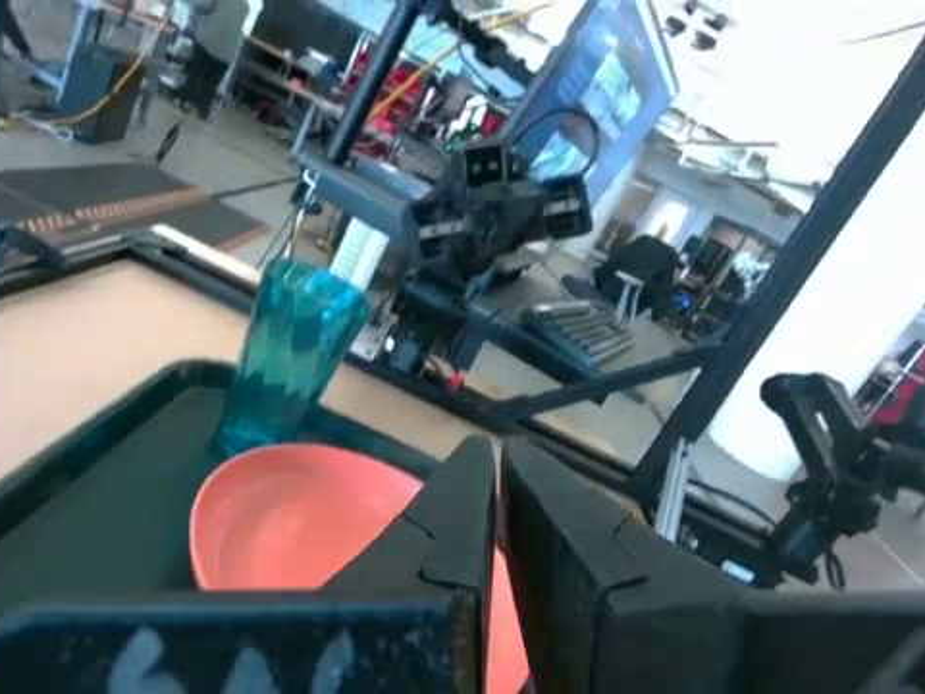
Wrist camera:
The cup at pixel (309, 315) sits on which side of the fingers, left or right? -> For the cup at pixel (309, 315), it's left.
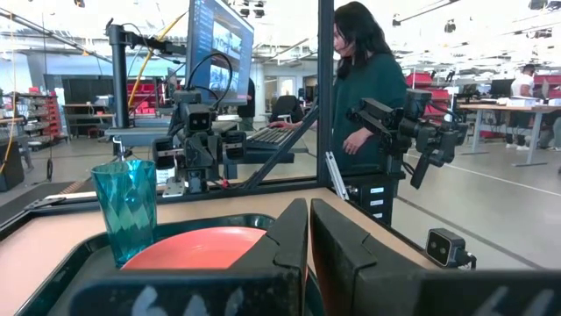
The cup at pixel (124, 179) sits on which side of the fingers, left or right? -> For the cup at pixel (124, 179), it's left.
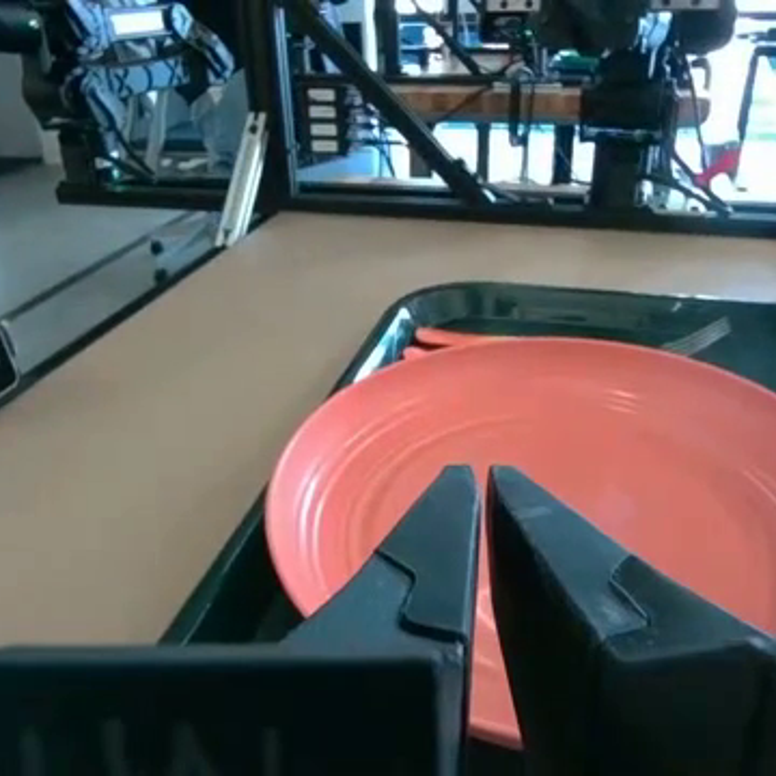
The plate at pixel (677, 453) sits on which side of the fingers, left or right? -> For the plate at pixel (677, 453), it's right.
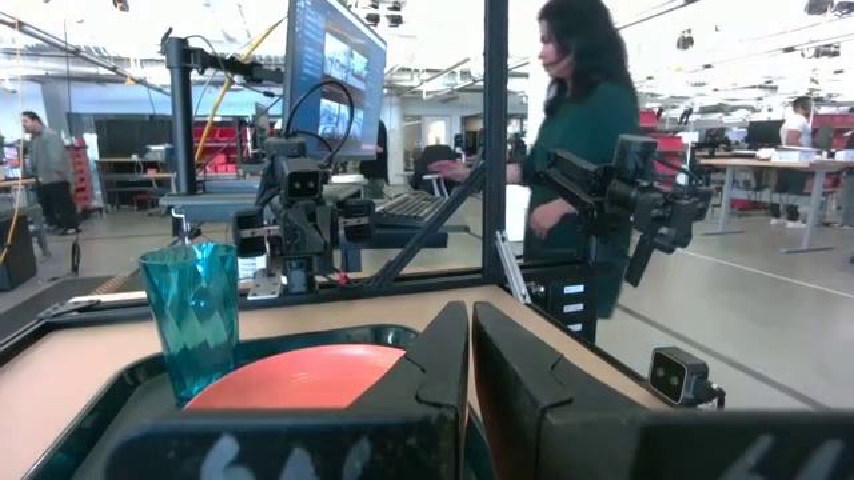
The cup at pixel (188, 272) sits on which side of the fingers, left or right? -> For the cup at pixel (188, 272), it's left.
